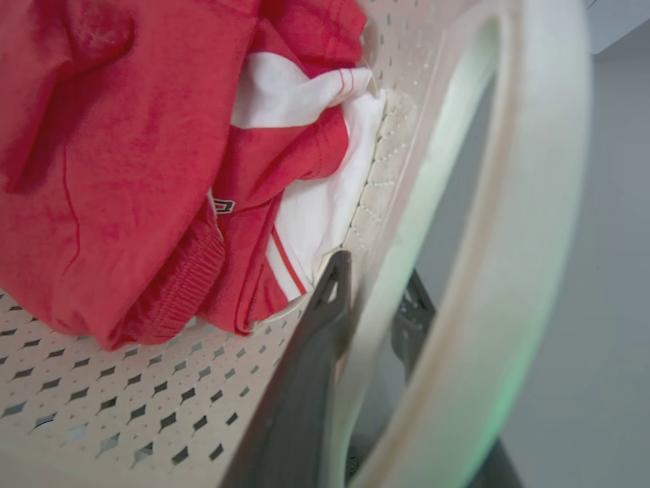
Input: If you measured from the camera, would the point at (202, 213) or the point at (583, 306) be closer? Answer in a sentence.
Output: It's the point at (202, 213).
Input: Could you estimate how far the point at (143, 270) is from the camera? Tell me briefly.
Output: 17.5 centimeters or so.
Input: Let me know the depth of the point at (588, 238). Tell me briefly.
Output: Somewhere near 37.6 centimeters.
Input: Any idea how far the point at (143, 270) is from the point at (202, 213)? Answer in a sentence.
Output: The distance is about 4.2 centimeters.
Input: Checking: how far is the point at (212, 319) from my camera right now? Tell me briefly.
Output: Depth: 21.5 centimeters.
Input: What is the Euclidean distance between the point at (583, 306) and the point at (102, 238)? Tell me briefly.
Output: Best guess: 47.4 centimeters.
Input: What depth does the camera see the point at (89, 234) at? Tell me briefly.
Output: Somewhere near 18.4 centimeters.
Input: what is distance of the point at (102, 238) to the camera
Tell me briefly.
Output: Maybe 18.3 centimeters.
